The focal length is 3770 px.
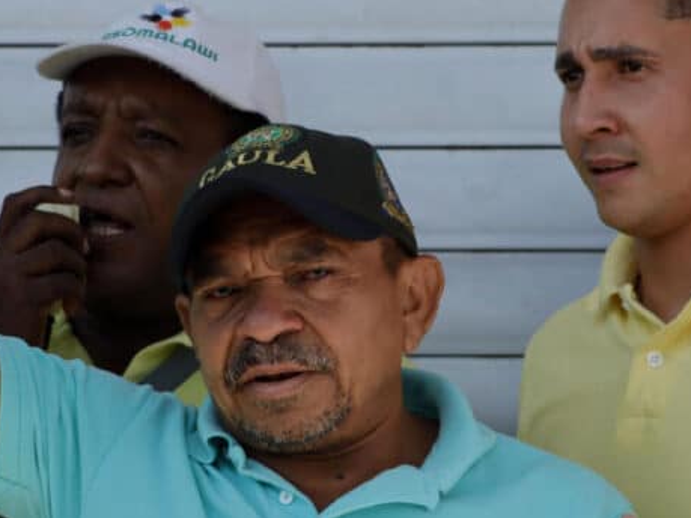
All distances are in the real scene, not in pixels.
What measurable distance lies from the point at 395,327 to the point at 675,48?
2.76 ft

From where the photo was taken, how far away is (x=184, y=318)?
17.6ft

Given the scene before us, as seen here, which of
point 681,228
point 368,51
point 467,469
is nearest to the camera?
point 467,469

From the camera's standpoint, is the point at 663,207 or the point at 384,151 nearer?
the point at 663,207

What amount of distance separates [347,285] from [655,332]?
28.9 inches

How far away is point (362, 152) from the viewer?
5.24 m

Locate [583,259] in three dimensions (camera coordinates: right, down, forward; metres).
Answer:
(0.48, 0.00, 7.62)

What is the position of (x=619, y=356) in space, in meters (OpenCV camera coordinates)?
(0.42, 0.15, 5.77)

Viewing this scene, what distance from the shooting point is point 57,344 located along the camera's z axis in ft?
20.0

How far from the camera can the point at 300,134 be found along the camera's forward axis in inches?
205

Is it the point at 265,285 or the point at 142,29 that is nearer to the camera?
the point at 265,285

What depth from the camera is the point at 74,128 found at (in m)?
6.26

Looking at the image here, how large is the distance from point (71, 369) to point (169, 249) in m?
0.72

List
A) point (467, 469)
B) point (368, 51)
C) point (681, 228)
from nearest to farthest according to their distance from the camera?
point (467, 469) < point (681, 228) < point (368, 51)

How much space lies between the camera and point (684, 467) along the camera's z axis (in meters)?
5.30

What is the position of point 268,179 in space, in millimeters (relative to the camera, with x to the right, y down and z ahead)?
(-101, -104, 4984)

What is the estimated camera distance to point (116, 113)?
6184 mm

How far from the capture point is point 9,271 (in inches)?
221

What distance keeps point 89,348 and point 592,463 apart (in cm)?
94

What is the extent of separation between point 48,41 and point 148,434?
2789 mm

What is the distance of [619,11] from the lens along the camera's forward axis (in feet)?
19.1

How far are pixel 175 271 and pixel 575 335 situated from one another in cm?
99

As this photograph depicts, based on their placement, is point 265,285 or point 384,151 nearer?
point 265,285
